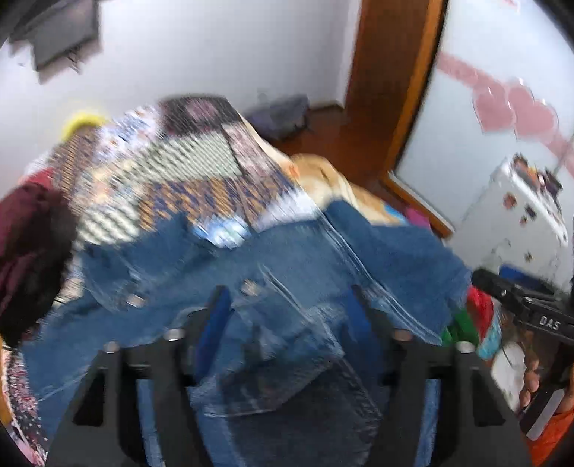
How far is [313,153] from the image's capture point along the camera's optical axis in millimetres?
1414

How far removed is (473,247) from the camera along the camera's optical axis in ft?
2.112

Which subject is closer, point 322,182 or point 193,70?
point 322,182

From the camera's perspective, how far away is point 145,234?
28.4 cm

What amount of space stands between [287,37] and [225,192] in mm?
1535

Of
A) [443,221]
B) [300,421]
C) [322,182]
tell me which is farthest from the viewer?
[443,221]

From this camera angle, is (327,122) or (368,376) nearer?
(368,376)

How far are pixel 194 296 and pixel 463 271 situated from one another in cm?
35.0

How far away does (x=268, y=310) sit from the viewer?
211mm

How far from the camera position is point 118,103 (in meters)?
0.871

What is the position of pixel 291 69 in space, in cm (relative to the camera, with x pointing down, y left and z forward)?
(-125.1, -3.5, 143.1)

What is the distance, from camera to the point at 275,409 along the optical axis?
141mm

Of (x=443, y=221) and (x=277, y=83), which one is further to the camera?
(x=277, y=83)

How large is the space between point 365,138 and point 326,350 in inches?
71.20

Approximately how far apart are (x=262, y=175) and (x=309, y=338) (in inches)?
13.39

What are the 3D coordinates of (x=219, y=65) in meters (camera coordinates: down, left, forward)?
(-1.057, 0.429, 1.109)

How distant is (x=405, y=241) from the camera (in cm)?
25.3

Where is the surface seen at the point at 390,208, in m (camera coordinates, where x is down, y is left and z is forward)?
(-0.043, -0.181, 0.368)

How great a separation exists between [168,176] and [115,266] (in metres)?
0.221

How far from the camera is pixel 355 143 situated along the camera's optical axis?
1.582 meters

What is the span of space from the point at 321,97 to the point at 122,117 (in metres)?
1.784

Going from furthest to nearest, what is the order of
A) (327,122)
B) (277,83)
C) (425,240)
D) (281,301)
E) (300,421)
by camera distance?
1. (327,122)
2. (277,83)
3. (425,240)
4. (281,301)
5. (300,421)

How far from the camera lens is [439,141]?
84.6 cm
